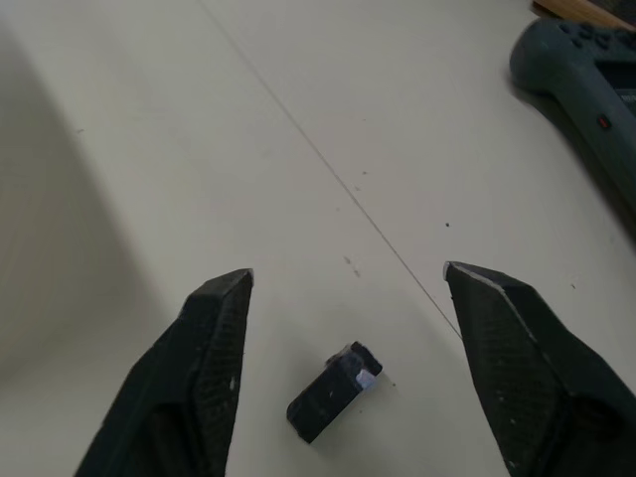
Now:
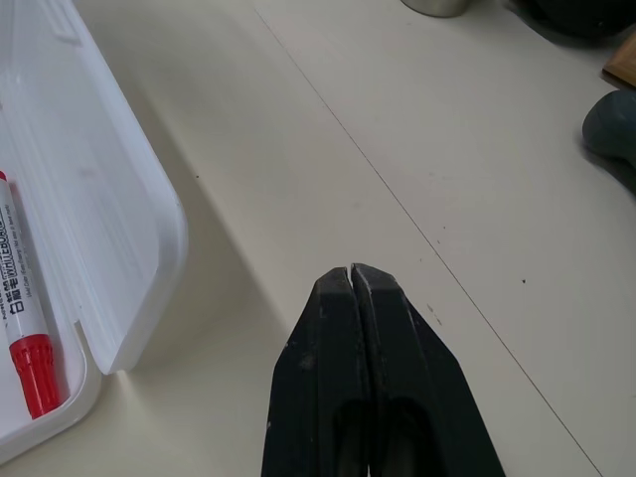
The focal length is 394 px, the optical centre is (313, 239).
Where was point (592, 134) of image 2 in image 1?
[518, 67]
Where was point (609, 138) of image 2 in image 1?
[534, 70]
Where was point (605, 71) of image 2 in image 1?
[536, 3]
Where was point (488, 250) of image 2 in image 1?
[411, 194]
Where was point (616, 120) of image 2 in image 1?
[540, 50]
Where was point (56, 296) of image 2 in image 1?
out of view
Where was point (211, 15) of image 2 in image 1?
out of view
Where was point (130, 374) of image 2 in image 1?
out of view
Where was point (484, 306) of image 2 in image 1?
[406, 253]
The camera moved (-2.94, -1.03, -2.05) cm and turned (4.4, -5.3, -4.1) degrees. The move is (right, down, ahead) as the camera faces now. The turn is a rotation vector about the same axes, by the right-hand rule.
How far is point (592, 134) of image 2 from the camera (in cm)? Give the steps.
In image 1: (518, 67)
Lens distortion: small
Corrected for the turn = (518, 67) rotated by (-4.4, 5.3, 4.1) degrees = (571, 110)
Shift in y = 110 − 134 = -24 px
Pixels from centre = 110 − 239 = -129 px
Depth = (focal length × move down − pixels from centre × move ahead) ÷ shift = (394 × (-1.03) − (-129) × (-2.05)) ÷ (-24) = (-405.82 − 264.45) ÷ (-24) = -670.27 ÷ (-24) = 27.9 cm
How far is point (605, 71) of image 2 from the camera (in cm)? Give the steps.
In image 1: (536, 3)
Lens distortion: small
Corrected for the turn = (536, 3) rotated by (-4.4, 5.3, 4.1) degrees = (592, 48)
Shift in y = 48 − 71 = -23 px
Pixels from centre = 48 − 239 = -191 px
Depth = (focal length × move down − pixels from centre × move ahead) ÷ shift = (394 × (-1.03) − (-191) × (-2.05)) ÷ (-23) = (-405.82 − 391.55) ÷ (-23) = -797.37 ÷ (-23) = 34.7 cm
